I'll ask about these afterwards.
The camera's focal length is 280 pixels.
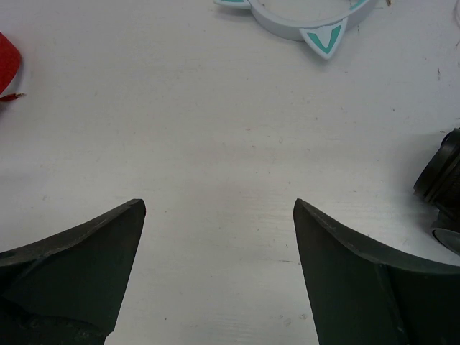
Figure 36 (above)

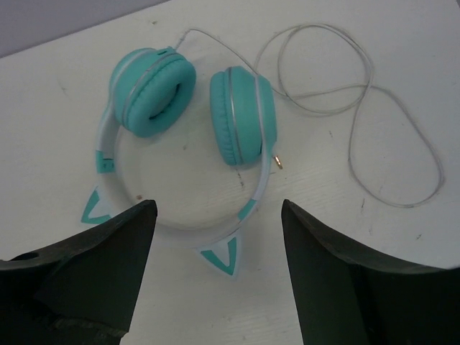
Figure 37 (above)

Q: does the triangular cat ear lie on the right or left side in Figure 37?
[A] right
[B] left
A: B
